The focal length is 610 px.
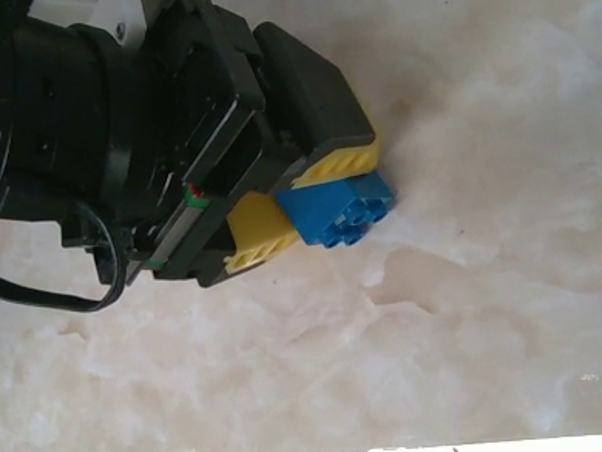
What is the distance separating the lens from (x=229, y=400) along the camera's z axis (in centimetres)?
30.8

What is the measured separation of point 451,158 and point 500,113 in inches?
1.03

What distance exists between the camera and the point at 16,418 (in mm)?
395

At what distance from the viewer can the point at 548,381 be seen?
0.23 metres

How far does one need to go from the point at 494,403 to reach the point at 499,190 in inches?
3.43

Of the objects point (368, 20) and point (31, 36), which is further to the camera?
point (368, 20)

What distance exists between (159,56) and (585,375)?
191mm

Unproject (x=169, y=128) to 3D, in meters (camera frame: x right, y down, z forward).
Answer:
(-0.039, -0.029, 0.189)

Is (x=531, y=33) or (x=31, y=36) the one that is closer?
(x=31, y=36)

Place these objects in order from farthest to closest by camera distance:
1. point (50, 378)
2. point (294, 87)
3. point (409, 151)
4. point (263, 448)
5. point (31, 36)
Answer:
point (50, 378) > point (263, 448) > point (409, 151) > point (294, 87) > point (31, 36)

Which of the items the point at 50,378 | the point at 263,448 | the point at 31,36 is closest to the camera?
the point at 31,36

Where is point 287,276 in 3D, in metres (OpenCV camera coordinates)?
(-0.006, 0.025, 0.292)

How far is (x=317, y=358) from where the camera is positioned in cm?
28.3

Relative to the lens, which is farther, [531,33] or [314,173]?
[531,33]

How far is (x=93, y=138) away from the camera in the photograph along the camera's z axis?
0.575 ft

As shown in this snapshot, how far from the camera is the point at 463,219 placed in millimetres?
250

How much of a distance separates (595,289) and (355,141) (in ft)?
0.35

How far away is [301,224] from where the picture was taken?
253 mm

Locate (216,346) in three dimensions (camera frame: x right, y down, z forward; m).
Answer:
(-0.043, 0.062, 0.313)

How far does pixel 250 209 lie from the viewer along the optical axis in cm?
25.0

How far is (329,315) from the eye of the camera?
0.919ft

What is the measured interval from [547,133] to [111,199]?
16.2cm

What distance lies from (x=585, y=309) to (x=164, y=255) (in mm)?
157
